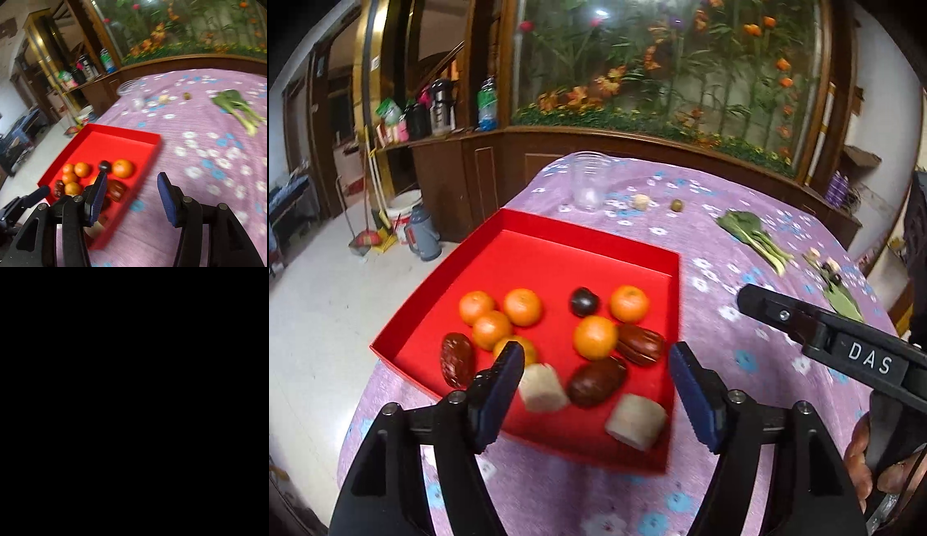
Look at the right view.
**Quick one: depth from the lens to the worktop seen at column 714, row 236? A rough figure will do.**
0.39 metres.

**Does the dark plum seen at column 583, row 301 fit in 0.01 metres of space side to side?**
No.

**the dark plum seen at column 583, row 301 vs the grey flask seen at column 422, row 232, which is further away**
The grey flask.

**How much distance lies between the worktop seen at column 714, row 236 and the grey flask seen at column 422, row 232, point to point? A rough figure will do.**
1.55 metres.

